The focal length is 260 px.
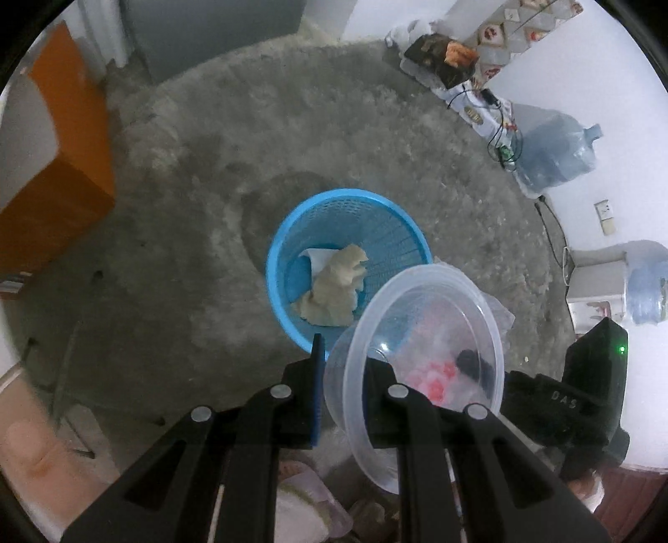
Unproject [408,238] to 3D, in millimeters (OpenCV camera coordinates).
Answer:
(120, -71, 401)

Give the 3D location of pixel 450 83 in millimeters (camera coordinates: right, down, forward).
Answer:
(398, -679, 616)

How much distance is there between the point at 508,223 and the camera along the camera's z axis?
76.1 centimetres

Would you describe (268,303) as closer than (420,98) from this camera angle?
Yes

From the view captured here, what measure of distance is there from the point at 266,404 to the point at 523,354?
1005 millimetres

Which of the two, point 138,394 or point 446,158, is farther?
point 446,158

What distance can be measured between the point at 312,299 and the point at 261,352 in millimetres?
157

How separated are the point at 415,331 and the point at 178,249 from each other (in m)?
0.51

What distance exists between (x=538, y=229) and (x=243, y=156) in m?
1.13

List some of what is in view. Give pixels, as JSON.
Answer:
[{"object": "clear round plastic container", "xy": [413, 368]}]

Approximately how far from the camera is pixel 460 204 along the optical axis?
69.4 centimetres

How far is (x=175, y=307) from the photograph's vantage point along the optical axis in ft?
1.53

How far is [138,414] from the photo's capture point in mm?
408

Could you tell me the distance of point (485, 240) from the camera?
0.71 metres

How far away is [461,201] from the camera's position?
0.70m

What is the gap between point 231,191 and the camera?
0.52 meters

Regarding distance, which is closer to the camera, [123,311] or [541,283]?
[123,311]

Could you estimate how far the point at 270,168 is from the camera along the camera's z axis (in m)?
0.55
